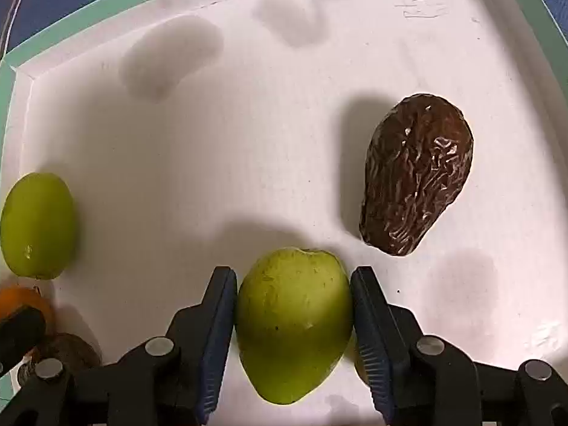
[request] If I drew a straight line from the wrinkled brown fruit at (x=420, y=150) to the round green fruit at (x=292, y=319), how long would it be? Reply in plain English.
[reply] The wrinkled brown fruit at (x=420, y=150) and the round green fruit at (x=292, y=319) sit about 65 millimeters from each other.
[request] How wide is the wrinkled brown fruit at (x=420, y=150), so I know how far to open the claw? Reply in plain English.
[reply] In reality, the wrinkled brown fruit at (x=420, y=150) is 34 millimeters wide.
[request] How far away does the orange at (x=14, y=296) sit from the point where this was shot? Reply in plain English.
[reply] From the viewpoint of this photo, the orange at (x=14, y=296) is 134 millimeters away.
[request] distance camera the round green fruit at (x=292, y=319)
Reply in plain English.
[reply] The camera depth at the round green fruit at (x=292, y=319) is 97 millimeters.
